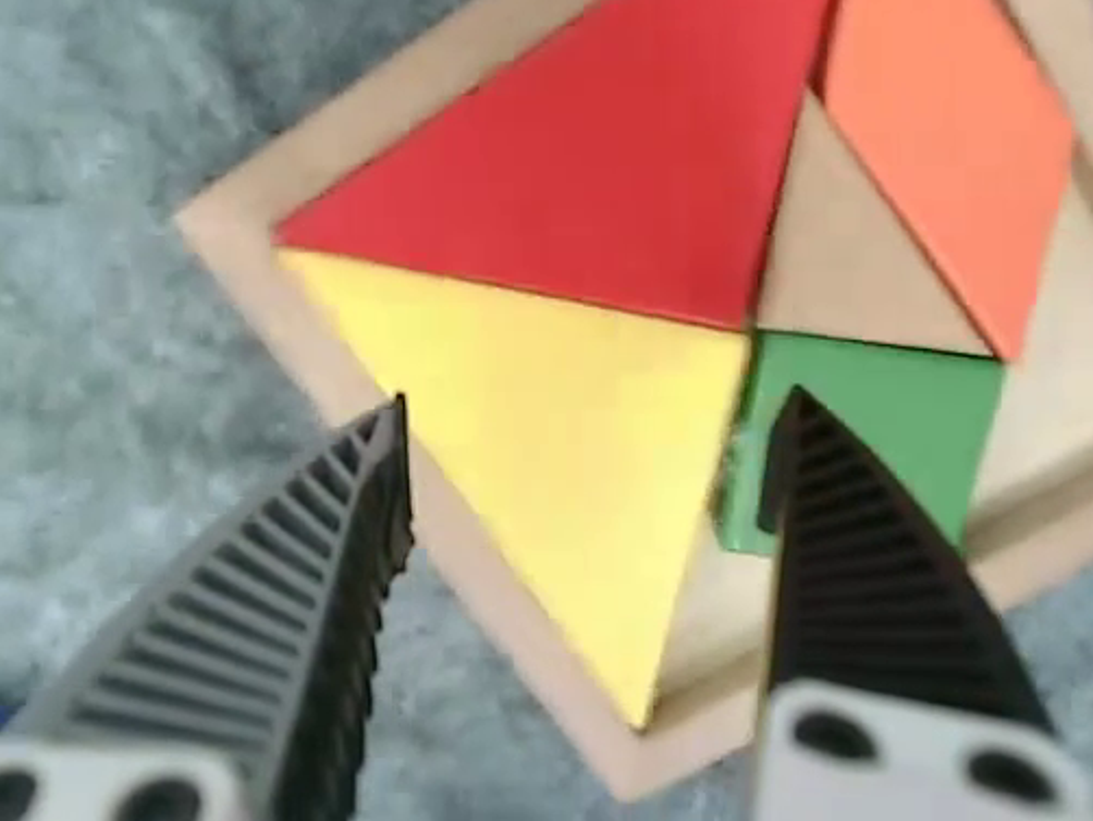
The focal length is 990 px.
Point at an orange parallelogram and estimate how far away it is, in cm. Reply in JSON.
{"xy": [941, 109], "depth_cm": 12.4}
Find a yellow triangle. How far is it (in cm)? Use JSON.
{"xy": [538, 427], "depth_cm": 14.0}
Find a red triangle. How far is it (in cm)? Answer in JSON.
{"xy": [623, 155], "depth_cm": 12.6}
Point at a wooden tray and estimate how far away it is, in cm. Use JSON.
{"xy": [220, 223], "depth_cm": 12.8}
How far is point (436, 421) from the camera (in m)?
0.14
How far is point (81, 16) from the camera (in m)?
0.12
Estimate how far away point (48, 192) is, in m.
0.13
